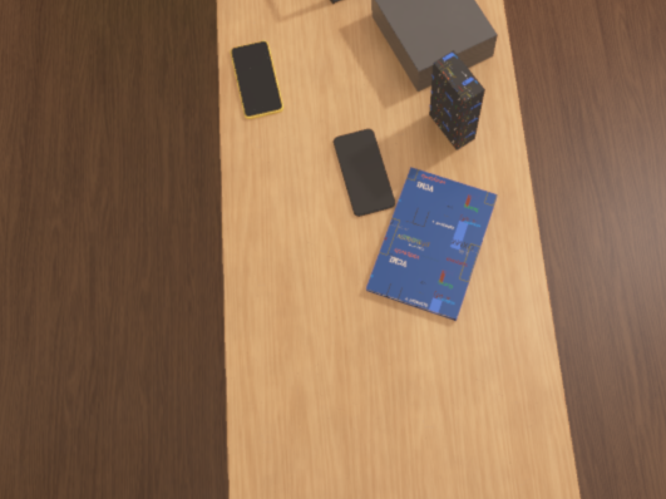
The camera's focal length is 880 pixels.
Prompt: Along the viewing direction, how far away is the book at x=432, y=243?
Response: Approx. 1.41 meters.

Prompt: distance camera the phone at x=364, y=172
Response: Approx. 1.46 meters.

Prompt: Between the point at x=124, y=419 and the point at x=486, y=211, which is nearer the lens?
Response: The point at x=486, y=211.

